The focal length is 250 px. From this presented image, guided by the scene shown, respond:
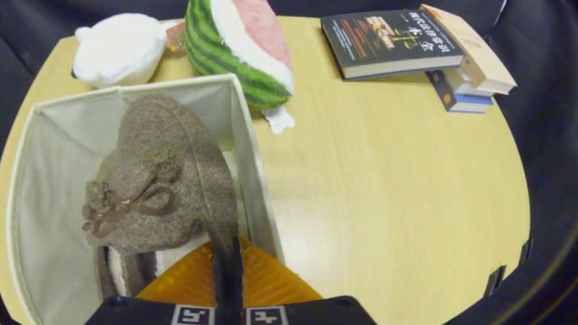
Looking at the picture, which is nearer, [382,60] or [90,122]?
[90,122]

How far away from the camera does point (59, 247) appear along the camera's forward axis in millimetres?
154

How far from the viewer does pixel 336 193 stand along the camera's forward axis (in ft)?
1.058

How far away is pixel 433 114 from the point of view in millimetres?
420

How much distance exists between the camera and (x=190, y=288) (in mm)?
90

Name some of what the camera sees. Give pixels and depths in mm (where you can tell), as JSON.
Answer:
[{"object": "brown felt shoe", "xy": [162, 174]}, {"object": "open storage box", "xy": [47, 212], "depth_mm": 150}, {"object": "wooden table", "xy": [392, 182], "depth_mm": 341}, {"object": "white plush", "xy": [120, 50], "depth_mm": 251}, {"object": "watermelon plush", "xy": [239, 40], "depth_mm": 254}]

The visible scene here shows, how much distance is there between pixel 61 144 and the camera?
178 mm

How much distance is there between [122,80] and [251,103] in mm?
187

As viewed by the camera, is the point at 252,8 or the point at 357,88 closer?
the point at 252,8

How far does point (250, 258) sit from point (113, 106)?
0.181 metres

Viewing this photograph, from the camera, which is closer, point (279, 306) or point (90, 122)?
point (279, 306)

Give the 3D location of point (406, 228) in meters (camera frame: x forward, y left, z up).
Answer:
(0.314, -0.172, -0.111)

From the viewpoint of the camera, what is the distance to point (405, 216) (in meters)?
0.321

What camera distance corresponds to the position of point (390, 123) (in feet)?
1.274

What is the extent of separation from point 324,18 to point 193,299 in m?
0.552

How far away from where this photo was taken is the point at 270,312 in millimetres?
73

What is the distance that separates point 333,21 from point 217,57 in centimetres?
30.8

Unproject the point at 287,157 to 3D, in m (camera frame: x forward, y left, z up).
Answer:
(0.331, 0.002, 0.007)
